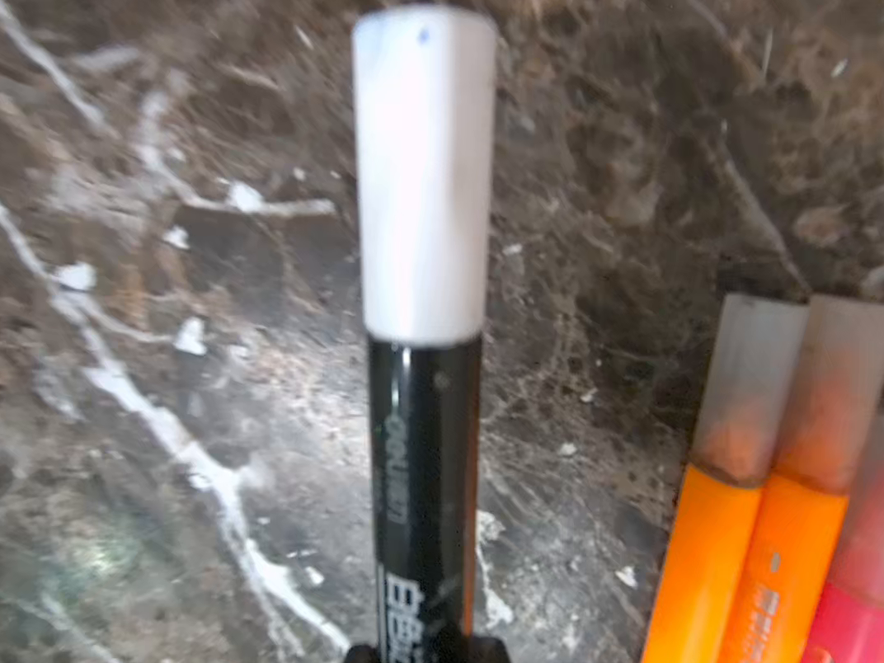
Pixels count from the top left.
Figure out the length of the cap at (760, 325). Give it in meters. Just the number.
0.035
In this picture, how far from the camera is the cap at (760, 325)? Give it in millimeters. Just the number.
111
